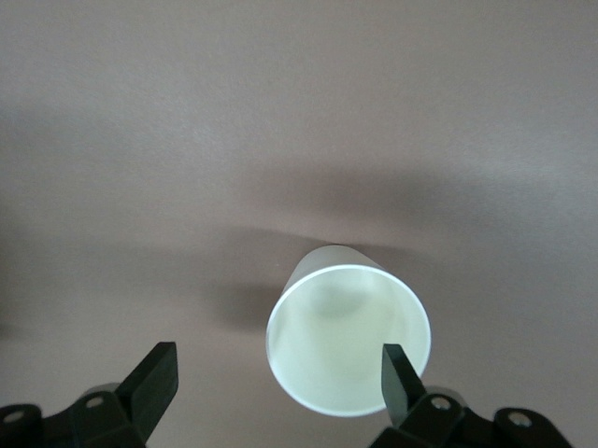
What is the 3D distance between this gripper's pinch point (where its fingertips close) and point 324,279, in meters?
0.092

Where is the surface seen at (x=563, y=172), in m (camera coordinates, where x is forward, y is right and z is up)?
(0.236, 0.172, 0.037)

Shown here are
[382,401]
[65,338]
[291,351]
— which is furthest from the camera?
[65,338]

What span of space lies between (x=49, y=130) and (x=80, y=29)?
65 mm

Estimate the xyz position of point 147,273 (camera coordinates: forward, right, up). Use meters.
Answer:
(0.248, -0.106, -0.032)

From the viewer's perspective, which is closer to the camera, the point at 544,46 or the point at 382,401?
the point at 382,401

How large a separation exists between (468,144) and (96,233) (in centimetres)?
25.3

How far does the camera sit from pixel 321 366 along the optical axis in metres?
0.203

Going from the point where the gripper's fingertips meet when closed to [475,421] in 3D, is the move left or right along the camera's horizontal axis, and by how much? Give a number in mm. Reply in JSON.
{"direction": "right", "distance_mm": 61}

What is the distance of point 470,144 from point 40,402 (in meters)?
0.355

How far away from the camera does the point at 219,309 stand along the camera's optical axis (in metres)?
0.253

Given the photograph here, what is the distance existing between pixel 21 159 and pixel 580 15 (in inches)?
14.21

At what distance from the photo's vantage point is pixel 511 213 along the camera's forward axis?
0.791ft

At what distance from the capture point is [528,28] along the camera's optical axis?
220mm

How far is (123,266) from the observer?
247 mm

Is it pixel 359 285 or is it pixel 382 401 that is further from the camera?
pixel 359 285

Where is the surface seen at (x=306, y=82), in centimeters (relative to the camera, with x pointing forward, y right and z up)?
(22.5, 0.3, 9.1)

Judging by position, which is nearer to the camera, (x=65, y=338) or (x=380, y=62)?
(x=380, y=62)

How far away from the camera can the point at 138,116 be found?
22.9 cm

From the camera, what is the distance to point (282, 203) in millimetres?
239

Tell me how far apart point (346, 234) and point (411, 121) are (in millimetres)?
84

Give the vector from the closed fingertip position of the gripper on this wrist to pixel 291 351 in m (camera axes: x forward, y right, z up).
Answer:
(0.035, 0.005, -0.006)

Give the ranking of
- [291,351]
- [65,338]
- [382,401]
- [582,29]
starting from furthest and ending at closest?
[65,338] → [582,29] → [291,351] → [382,401]

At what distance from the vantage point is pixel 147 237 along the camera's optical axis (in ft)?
0.798

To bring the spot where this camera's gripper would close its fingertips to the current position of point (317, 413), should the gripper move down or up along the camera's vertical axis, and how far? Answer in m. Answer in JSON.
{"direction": "down", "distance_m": 0.076}

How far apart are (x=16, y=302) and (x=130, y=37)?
19.7cm

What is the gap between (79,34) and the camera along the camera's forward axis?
21.9 cm
